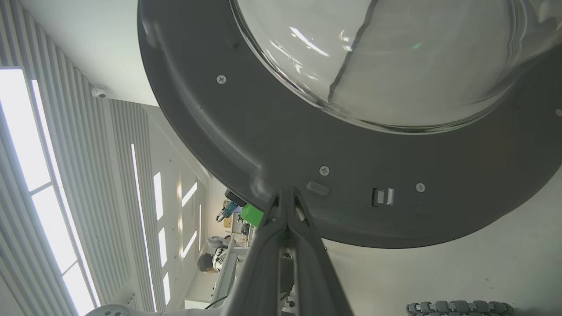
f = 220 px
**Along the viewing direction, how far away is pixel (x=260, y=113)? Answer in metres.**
0.16 m

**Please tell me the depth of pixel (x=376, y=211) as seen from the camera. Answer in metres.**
0.14 m

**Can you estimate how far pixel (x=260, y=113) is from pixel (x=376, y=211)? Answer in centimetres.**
10 cm

